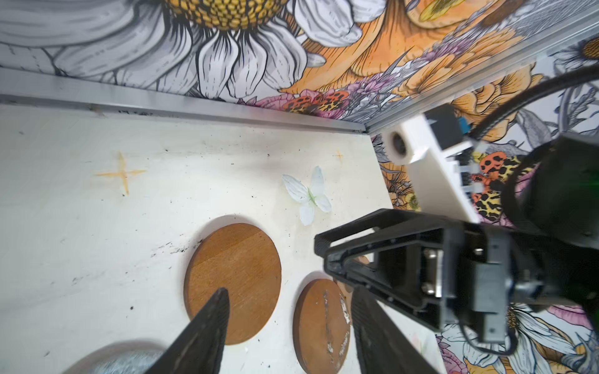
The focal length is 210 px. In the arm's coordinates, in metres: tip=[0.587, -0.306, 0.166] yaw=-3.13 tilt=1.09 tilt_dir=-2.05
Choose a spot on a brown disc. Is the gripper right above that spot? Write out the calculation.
Brown disc: at (236, 262)
Going straight down, the gripper lands at: (184, 295)
Error right in the image ~ 0.046 m
Error up in the image ~ 0.028 m
Image right, in the arm's axes = (cos(yaw), sin(yaw)) = (cos(-3.13), sin(-3.13)) = (-1.000, -0.012)
Image up, in the arm's axes = (-sin(yaw), cos(yaw)) = (0.012, -1.000)
Move = error right * image right + error up * image up = 0.046 * (-1.000, -0.012) + 0.028 * (0.012, -1.000) = (-0.046, -0.029) m
New position = tip + move = (0.587, -0.306) + (-0.046, -0.029) = (0.541, -0.335) m
Length of the move = sqrt((-0.046)**2 + (-0.029)**2) = 0.054 m
Lined up (within 0.02 m)? 0.054 >= 0.02, so no
